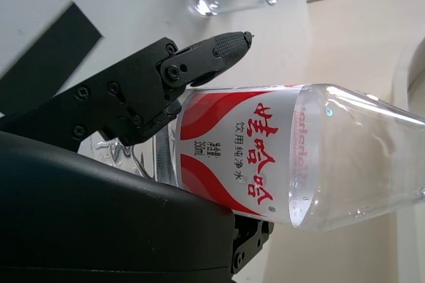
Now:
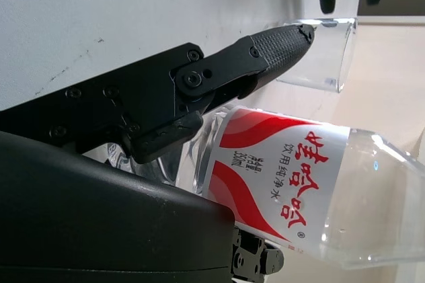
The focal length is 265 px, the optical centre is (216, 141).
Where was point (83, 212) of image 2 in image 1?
on the gripper
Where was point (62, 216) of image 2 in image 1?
on the gripper
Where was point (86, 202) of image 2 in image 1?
on the gripper
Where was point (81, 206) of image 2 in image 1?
on the gripper
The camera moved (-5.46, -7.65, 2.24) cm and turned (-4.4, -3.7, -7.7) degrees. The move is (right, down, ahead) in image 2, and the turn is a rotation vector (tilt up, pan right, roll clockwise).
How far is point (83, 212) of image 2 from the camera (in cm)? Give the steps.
Same point in image 1: it moves with the camera, so can't triangulate
Depth ≈ 5.3 cm
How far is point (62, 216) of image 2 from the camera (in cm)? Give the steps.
Same point in image 1: it moves with the camera, so can't triangulate
Depth ≈ 5.0 cm
